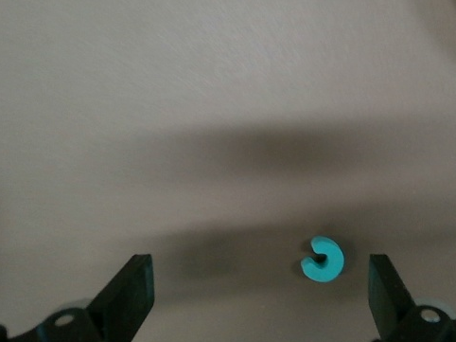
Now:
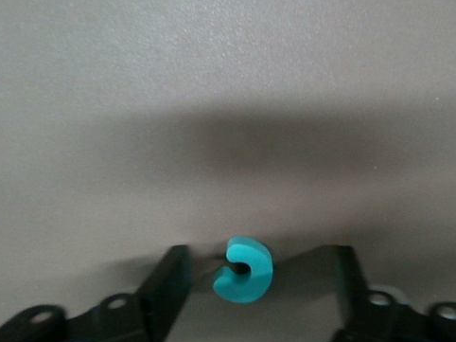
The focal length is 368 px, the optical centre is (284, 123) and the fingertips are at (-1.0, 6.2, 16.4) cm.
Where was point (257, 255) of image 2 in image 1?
[332, 249]
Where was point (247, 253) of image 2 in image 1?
[326, 247]
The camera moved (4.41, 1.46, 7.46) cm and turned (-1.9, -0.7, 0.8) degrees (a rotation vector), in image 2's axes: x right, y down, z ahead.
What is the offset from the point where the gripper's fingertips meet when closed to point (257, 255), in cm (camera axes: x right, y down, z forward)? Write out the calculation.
Match in image 1: (332, 249)
Lens distortion: small
Corrected for the turn = (332, 249) rotated by (1.9, 0.7, -0.8) degrees = (338, 235)
Shift in x = 338 - 257 = 81 px
Pixels from centre = 338 - 284 = 54 px
Depth = (focal length * move right - pixels from centre * move ahead) / shift = (368 * 4.41 - 54 * 7.46) / 81 = (1622.88 - 402.84) / 81 = 1220.04 / 81 = 15.1 cm
Right of the camera = (x - centre x) * depth / focal length = (257 - 284) * 15.1 / 368 = -1.1 cm
Down from the camera = (y - centre y) * depth / focal length = (255 - 123) * 15.1 / 368 = 5.4 cm
Offset = (right, down, depth) - fingertips = (-1.1, 5.4, 15.1) - (-1.0, 6.2, 16.4) = (-0.1, -0.8, -1.3) cm
Between the fingers? yes
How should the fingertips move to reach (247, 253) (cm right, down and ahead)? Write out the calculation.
Match in image 1: (326, 247)
Lens distortion: small
Corrected for the turn = (326, 247) rotated by (1.9, 0.7, -0.8) degrees = (332, 233)
Shift in x = 332 - 247 = 85 px
Pixels from centre = 332 - 284 = 48 px
Depth = (focal length * move right - pixels from centre * move ahead) / shift = (368 * 4.41 - 48 * 7.46) / 85 = (1622.88 - 358.08) / 85 = 1264.8 / 85 = 14.9 cm
Right of the camera = (x - centre x) * depth / focal length = (247 - 284) * 14.9 / 368 = -1.5 cm
Down from the camera = (y - centre y) * depth / focal length = (253 - 123) * 14.9 / 368 = 5.3 cm
Offset = (right, down, depth) - fingertips = (-1.5, 5.3, 14.9) - (-1.0, 6.2, 16.4) = (-0.5, -0.9, -1.5) cm
Between the fingers? maybe
